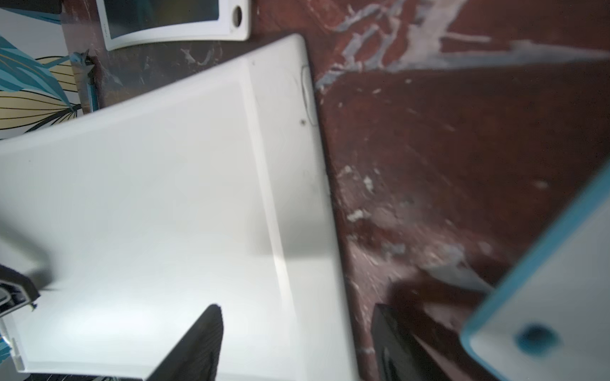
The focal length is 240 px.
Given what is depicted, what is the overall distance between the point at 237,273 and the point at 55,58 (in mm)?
638

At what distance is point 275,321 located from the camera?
126 mm

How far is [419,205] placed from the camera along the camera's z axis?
0.083 metres

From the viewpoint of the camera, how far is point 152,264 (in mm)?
135

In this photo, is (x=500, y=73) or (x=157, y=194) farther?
(x=157, y=194)

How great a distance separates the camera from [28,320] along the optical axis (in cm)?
18.0

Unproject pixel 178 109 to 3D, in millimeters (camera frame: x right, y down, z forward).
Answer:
(-63, -37, 114)

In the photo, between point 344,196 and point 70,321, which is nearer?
point 344,196

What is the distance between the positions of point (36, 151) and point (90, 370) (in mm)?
152

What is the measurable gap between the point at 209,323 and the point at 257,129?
7.2 cm

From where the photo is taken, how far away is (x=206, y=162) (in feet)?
0.379

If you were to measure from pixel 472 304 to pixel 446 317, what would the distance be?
0.011 meters

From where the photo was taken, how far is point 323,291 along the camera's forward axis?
0.112 meters

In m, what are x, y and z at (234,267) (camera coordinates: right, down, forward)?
(-0.036, 0.037, 0.123)

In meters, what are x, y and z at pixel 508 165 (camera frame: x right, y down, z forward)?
(0.054, -0.006, 0.065)

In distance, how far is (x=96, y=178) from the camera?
0.133 meters

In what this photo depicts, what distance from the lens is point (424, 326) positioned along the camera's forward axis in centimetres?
9.4

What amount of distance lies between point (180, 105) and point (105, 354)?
0.175 metres

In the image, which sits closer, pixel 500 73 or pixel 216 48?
pixel 500 73

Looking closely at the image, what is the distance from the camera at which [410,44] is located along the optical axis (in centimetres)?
7.2

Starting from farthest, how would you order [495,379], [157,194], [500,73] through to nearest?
[157,194] → [495,379] → [500,73]

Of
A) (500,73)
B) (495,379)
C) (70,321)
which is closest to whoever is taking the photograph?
(500,73)

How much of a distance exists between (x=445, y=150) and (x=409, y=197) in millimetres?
18
